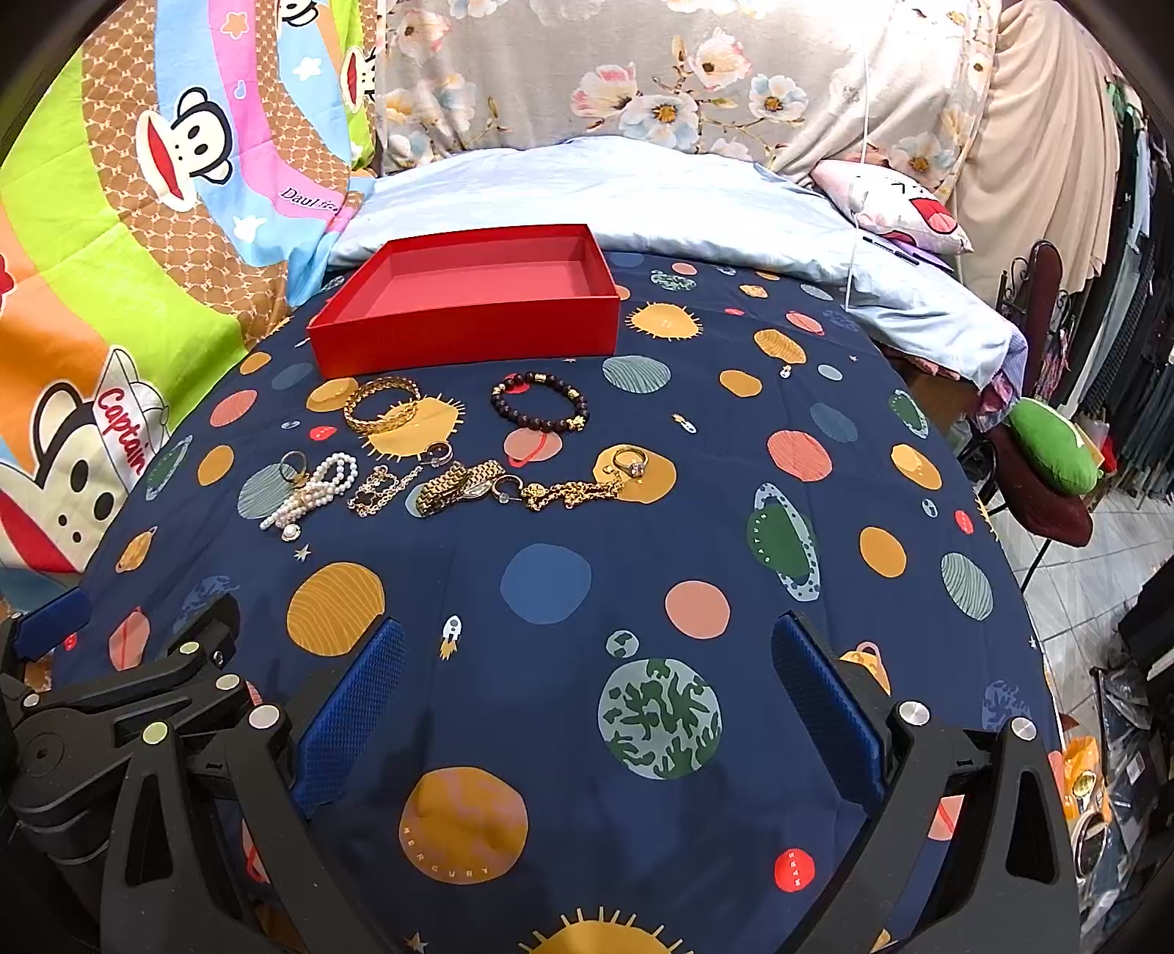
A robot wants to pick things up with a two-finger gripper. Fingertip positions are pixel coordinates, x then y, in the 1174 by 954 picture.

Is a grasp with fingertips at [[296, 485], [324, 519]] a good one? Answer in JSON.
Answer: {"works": true}

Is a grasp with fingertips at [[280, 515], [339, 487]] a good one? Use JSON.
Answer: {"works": false, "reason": "slips"}

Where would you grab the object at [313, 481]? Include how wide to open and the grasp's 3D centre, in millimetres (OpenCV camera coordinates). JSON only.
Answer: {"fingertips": [[302, 484], [324, 515]], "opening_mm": 36, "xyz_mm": [-162, 3, 232]}

